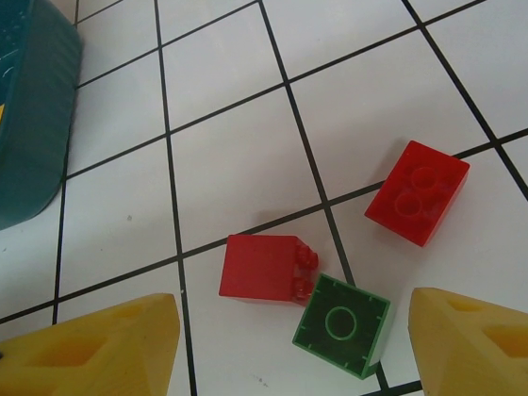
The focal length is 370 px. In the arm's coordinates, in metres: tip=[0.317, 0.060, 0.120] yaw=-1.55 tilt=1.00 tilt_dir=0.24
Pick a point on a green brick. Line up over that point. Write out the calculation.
Green brick: at (342, 323)
Going straight down, the gripper lands at: (348, 336)
Offset right in the image ≈ -0.002 m
Offset up in the image ≈ 0.005 m
Image right, in the arm's axes = (cos(yaw), sin(yaw)) = (cos(-1.55), sin(-1.55)) = (0.021, -1.000)
Image up, in the arm's axes = (-sin(yaw), cos(yaw)) = (1.000, 0.021)
Move = offset right × image right + offset up × image up = -0.002 × (0.021, -1.000) + 0.005 × (1.000, 0.021) = (0.005, 0.002) m
New position = tip + move = (0.317, 0.060) + (0.005, 0.002) = (0.322, 0.062) m
Length of the move = √(0.005² + 0.002²) = 0.005 m
Lined up before the move (within 0.02 m)? 0.005 < 0.02, so yes
